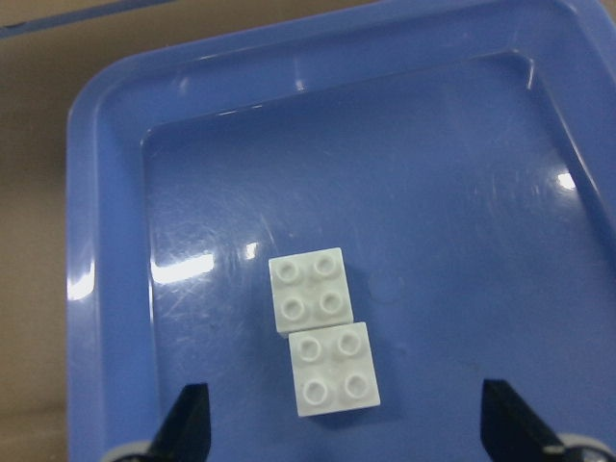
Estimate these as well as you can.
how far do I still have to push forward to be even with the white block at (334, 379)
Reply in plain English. Roughly 5.1 cm.
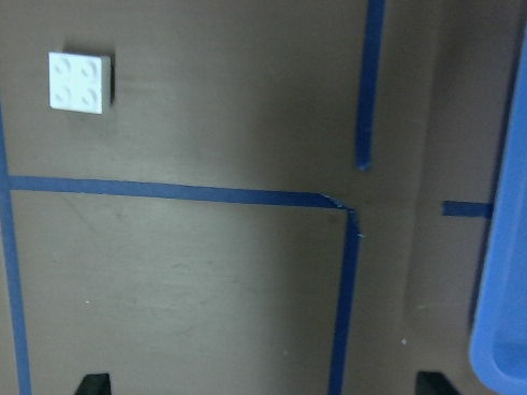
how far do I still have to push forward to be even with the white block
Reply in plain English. Roughly 15.7 cm.
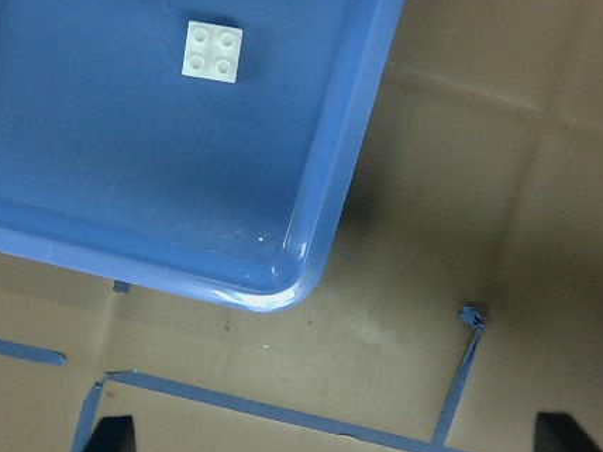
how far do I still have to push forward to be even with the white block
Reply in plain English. Roughly 23.9 cm.
